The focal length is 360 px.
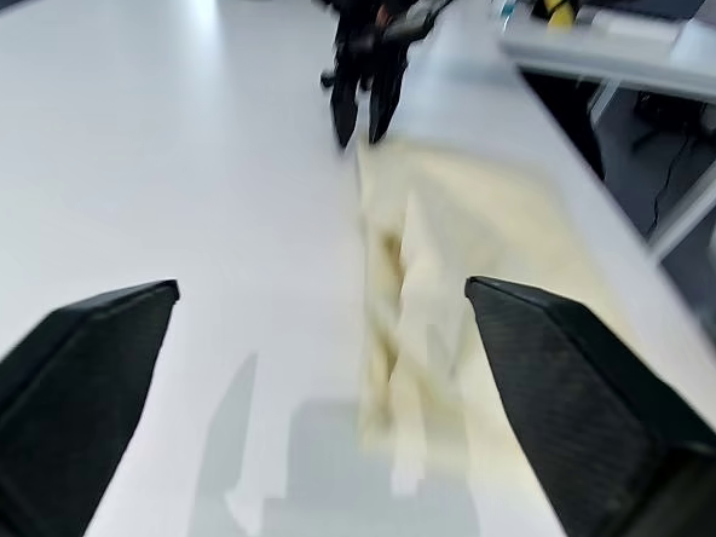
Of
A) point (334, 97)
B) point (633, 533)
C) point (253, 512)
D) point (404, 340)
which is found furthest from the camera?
point (334, 97)

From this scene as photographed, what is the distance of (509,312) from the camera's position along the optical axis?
0.08m

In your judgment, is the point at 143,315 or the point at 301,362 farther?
the point at 301,362

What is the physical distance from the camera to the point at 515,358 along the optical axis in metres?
0.08

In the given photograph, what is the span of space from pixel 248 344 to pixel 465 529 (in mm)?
131

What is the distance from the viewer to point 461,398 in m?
0.19

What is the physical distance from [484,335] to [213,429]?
0.426 ft

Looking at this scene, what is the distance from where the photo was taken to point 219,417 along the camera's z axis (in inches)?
6.47

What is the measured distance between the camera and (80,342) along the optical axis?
0.06 meters

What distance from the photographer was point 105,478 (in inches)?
2.67

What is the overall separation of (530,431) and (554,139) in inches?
18.78

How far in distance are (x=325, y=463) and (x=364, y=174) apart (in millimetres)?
252

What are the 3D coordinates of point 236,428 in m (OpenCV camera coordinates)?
(-0.055, 0.073, 0.162)

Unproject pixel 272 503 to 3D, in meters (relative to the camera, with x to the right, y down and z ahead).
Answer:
(-0.034, 0.094, 0.143)

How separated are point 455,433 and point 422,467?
2.3 centimetres

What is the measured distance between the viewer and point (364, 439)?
0.543 ft

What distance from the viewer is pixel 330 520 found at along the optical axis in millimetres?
142

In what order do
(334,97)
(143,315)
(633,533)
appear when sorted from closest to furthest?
(633,533), (143,315), (334,97)

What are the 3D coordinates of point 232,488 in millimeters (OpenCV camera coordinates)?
(-51, 89, 145)

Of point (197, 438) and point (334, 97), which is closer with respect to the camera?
point (197, 438)

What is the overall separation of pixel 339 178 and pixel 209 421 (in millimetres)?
237

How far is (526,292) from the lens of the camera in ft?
0.27
